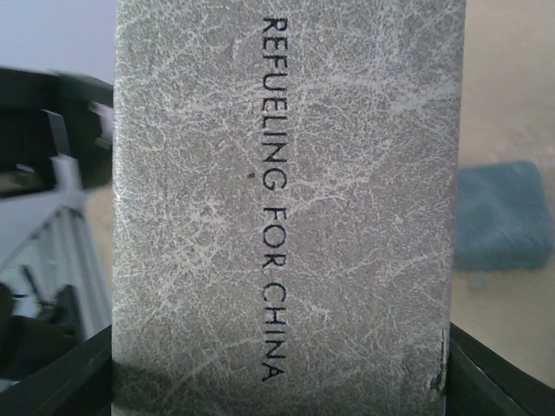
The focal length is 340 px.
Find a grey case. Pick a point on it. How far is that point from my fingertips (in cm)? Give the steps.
Where the fingertips would meet: pixel (280, 324), depth ≈ 9.6 cm
Grey case: pixel (288, 127), depth ≈ 7.0 cm
Ahead = object depth − fingertip depth = 7.0 − 9.6 = -2.6 cm
Right of the fingertips ≈ 0.2 cm
Down from the fingertips ≈ -4.9 cm
Straight-line distance = √(ahead² + right² + down²) = √((-2.6)² + 0.2² + (-4.9)²) = 5.6 cm
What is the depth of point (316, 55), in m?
0.070
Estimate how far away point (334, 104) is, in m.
0.070
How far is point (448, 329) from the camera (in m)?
0.069
